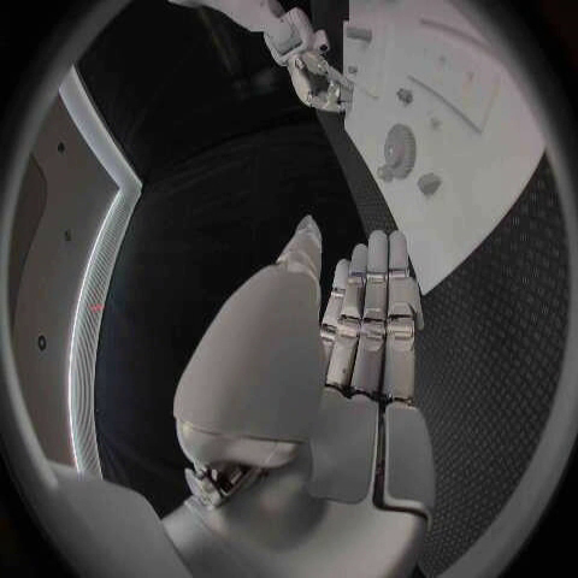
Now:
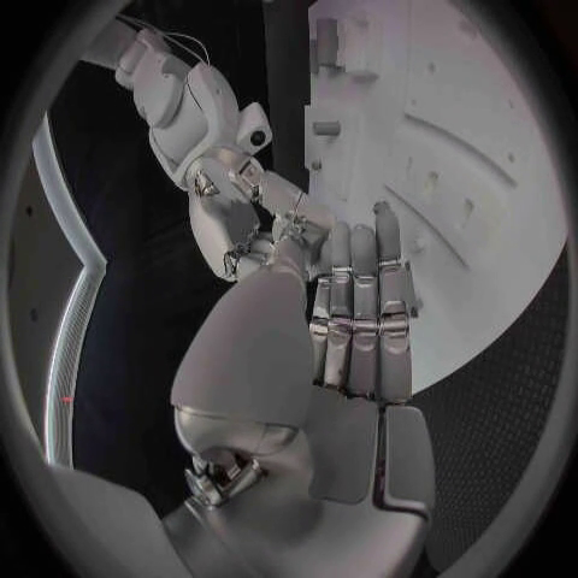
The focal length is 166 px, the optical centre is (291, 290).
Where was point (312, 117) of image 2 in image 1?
[350, 30]
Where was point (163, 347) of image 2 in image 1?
[193, 251]
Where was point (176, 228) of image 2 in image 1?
[213, 148]
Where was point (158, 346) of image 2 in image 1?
[188, 250]
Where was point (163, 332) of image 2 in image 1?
[194, 238]
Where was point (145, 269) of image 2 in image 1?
[180, 184]
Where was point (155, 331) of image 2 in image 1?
[187, 238]
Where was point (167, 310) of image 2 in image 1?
[201, 218]
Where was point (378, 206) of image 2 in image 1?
[399, 88]
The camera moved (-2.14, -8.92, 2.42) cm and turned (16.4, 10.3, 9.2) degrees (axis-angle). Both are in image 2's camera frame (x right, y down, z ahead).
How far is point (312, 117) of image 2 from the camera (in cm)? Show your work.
Same point in image 1: (350, 30)
Lens distortion: too large to triangulate
Depth by eye ~ 22.3 cm
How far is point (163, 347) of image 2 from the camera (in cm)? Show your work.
Same point in image 1: (193, 251)
Lens distortion: too large to triangulate
Depth by eye ~ 68.6 cm
